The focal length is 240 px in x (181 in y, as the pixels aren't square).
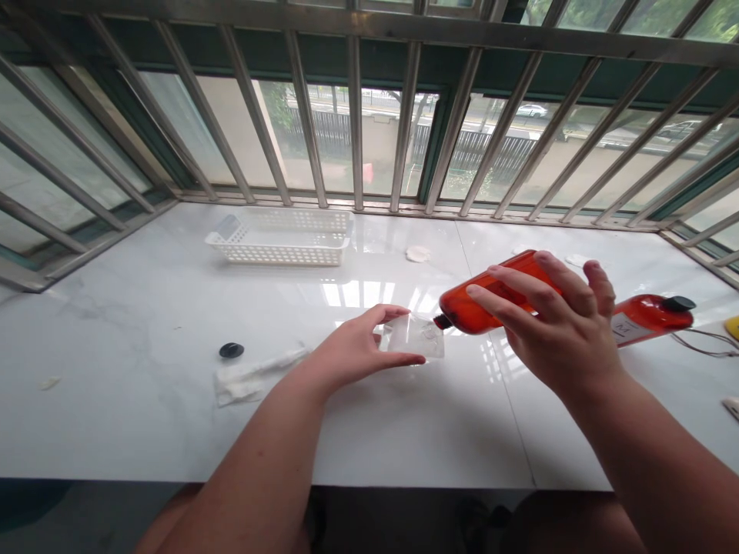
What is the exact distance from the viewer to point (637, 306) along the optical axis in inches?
12.36

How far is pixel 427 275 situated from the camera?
1.106 meters

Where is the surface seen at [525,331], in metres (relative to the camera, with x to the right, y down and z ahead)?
(0.132, 0.061, 0.191)

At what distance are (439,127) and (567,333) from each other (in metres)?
0.602

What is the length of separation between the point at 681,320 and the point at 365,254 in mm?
758

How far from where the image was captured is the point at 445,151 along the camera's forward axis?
498 mm

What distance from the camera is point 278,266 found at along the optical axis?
1.712 ft

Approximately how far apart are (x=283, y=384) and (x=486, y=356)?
29.0 cm

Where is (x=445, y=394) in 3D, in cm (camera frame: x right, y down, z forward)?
(10.8, 22.0, 33.1)

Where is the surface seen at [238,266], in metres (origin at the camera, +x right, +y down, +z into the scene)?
(-0.271, -0.030, 0.522)

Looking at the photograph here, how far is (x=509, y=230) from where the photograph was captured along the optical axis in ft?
2.242

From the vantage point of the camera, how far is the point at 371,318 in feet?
1.002

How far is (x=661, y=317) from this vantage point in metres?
0.295

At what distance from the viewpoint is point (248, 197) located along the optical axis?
0.667m

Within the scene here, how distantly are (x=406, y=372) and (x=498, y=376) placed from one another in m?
0.138

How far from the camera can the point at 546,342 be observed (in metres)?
0.187

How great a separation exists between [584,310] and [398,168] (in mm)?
541
